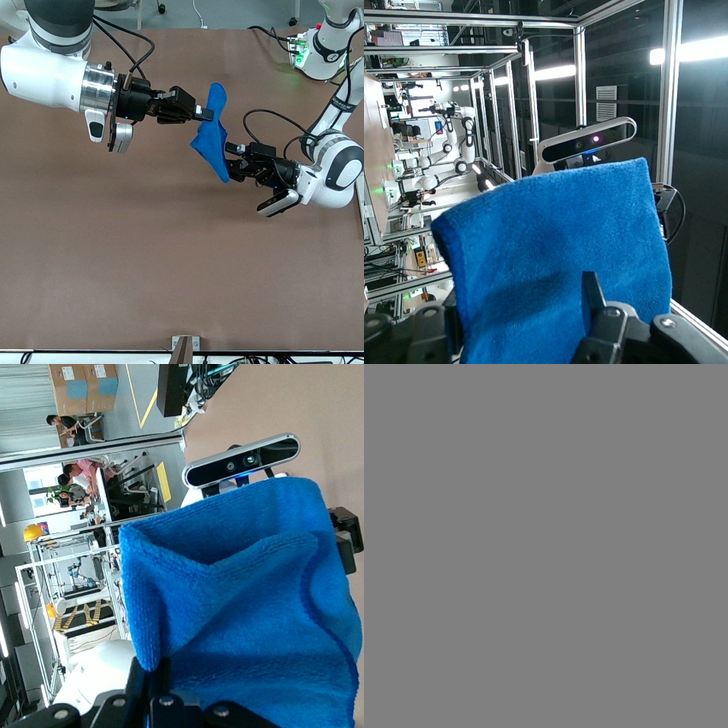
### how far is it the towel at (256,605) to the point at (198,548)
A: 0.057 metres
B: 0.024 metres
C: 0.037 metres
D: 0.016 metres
C

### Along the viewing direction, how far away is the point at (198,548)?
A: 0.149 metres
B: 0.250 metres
A

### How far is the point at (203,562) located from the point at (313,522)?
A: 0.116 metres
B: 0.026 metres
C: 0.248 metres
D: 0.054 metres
D

